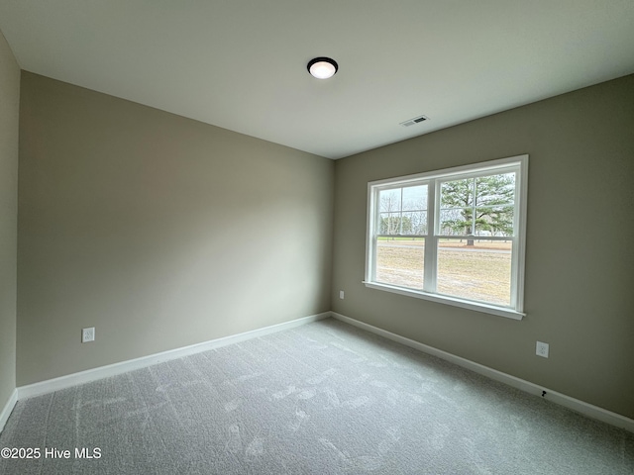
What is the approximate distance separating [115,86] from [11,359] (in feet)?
7.44

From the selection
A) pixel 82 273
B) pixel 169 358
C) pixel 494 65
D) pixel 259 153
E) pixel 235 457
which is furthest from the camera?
pixel 259 153

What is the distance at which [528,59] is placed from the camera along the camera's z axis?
1.79 meters

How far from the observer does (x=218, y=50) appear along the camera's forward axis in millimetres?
1774

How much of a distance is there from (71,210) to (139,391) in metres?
1.62

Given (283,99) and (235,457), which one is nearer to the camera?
(235,457)

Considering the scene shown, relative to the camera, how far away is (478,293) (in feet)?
8.94

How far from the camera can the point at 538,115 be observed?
231cm

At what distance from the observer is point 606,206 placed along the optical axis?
198cm

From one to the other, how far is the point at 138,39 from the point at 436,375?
3582mm

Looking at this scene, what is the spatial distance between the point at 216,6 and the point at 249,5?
0.59 feet

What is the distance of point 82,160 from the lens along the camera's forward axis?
7.38ft

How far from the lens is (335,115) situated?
2678 millimetres

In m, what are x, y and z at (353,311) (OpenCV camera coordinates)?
(0.55, 1.11, 3.94)

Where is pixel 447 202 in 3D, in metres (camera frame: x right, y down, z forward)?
(1.50, -0.40, 3.00)

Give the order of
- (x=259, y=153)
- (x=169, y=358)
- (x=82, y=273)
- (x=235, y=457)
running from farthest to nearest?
(x=259, y=153), (x=169, y=358), (x=82, y=273), (x=235, y=457)

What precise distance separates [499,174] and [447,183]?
0.51 meters

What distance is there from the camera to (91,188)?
229 cm

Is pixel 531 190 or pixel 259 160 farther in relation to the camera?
pixel 259 160

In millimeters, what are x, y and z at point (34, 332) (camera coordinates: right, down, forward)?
(-2244, 758, 2074)

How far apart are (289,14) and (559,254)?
269 centimetres

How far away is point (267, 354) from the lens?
2877 mm

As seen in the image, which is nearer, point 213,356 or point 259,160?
point 213,356
